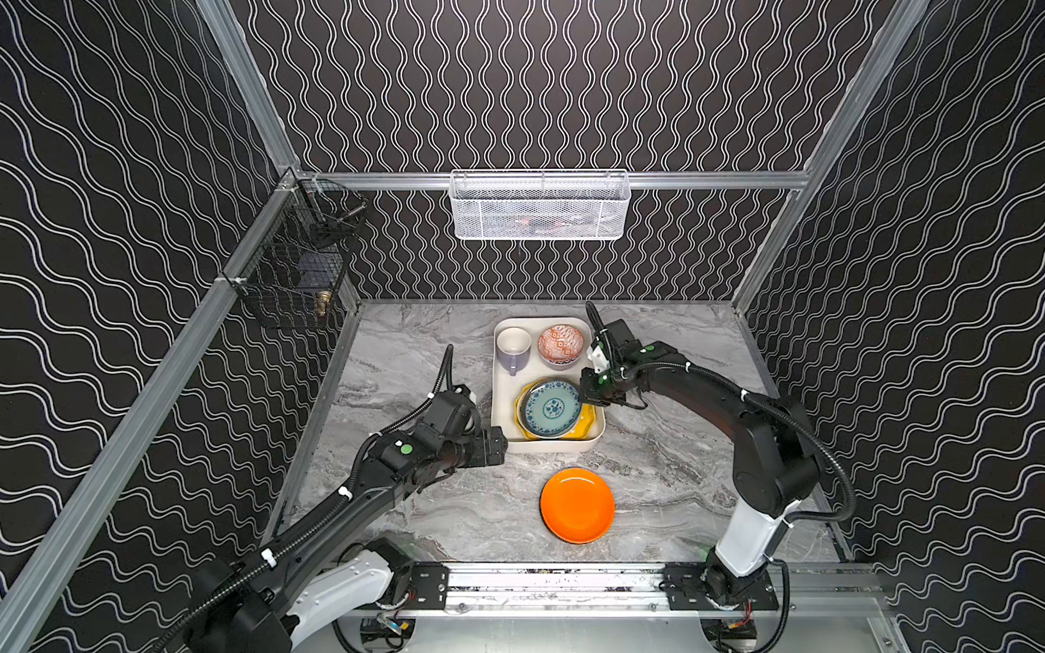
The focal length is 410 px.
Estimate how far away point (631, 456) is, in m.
0.93
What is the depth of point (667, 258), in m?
1.15
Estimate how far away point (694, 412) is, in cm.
60.1
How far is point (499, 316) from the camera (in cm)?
119.5
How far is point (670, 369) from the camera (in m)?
0.62
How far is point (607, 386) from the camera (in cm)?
78.8
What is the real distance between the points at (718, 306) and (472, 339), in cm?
74.0
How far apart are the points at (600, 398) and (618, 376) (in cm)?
13.1
